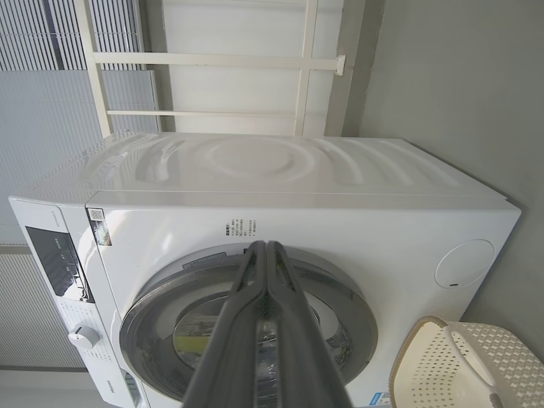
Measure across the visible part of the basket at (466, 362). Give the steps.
Real size ~ 22.6 cm
Edges: (395, 362), (540, 362)
Size in pixels = 540 - 395 = 145 px
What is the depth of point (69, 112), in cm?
100.2
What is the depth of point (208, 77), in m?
1.005
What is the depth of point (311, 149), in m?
0.594
